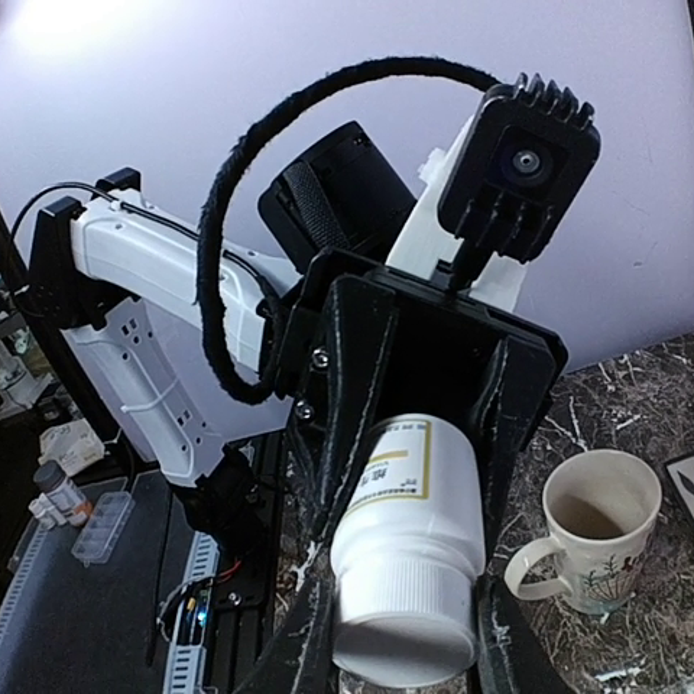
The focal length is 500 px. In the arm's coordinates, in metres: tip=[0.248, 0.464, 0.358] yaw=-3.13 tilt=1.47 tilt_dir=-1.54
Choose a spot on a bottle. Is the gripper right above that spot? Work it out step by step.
Bottle: at (407, 548)
Spot straight below the gripper: (403, 599)
Gap right in the picture ≈ 0.005 m
Gap up in the picture ≈ 0.002 m
Picture right, in the arm's axes = (cos(yaw), sin(yaw)) = (cos(-3.13), sin(-3.13)) = (-1.000, -0.012)
Picture up, in the arm's axes = (-sin(yaw), cos(yaw)) = (0.012, -1.000)
Move = gap right × picture right + gap up × picture up = 0.005 × (-1.000, -0.012) + 0.002 × (0.012, -1.000) = (-0.005, -0.002) m
Goal = tip + move = (0.248, 0.464) + (-0.005, -0.002) = (0.243, 0.462) m
Distance to move = √((-0.005)² + (-0.002)²) = 0.005 m
Lined up (within 0.02 m)? 0.005 < 0.02, so yes
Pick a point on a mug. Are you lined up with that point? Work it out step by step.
Mug: at (603, 498)
Spot straight below the gripper: (403, 599)
Gap right in the picture ≈ 0.115 m
Gap up in the picture ≈ 0.206 m
Picture right, in the arm's axes = (cos(yaw), sin(yaw)) = (cos(-3.13), sin(-3.13)) = (-1.000, -0.012)
Picture up, in the arm's axes = (-sin(yaw), cos(yaw)) = (0.012, -1.000)
Move = gap right × picture right + gap up × picture up = 0.115 × (-1.000, -0.012) + 0.206 × (0.012, -1.000) = (-0.113, -0.207) m
Goal = tip + move = (0.248, 0.464) + (-0.113, -0.207) = (0.135, 0.257) m
Distance to move = √((-0.113)² + (-0.207)²) = 0.236 m
Lined up (within 0.02 m)? 0.236 ≥ 0.02, so no
